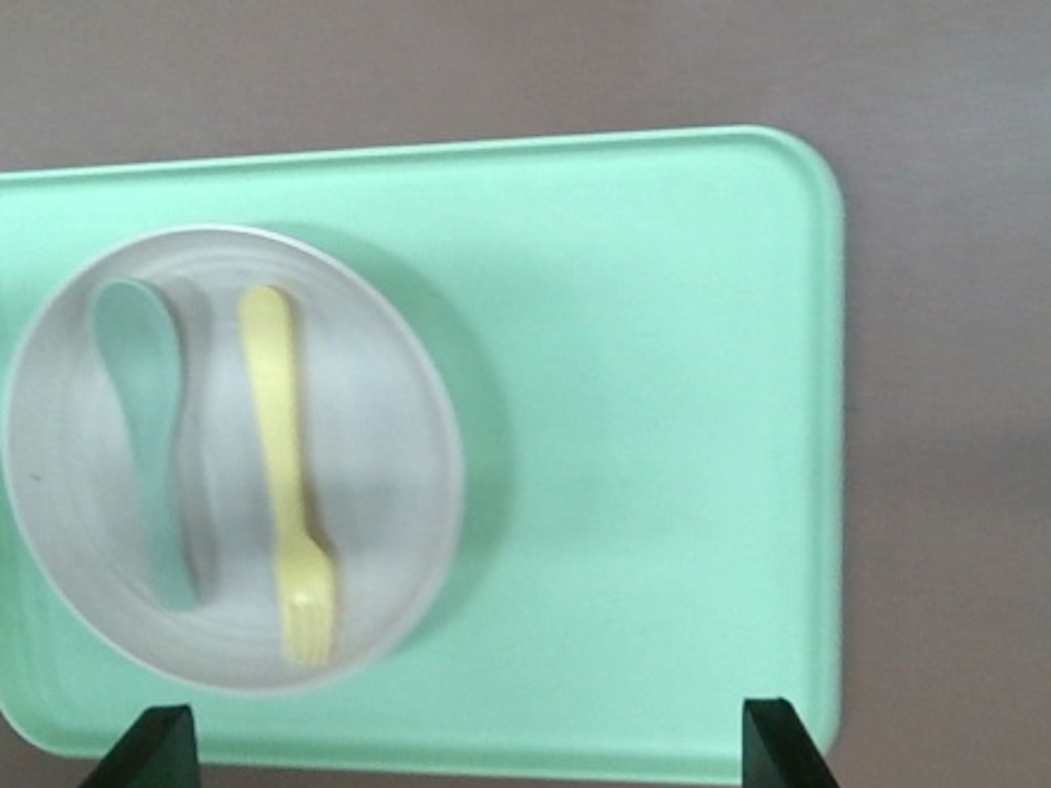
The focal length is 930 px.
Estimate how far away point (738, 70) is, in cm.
34.4
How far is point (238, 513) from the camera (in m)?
0.40
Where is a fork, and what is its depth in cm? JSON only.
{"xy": [305, 568], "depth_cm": 39.4}
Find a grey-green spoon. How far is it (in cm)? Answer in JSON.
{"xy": [135, 334], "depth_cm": 37.9}
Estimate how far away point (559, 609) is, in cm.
38.9
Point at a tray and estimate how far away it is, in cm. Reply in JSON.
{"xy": [618, 298], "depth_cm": 36.4}
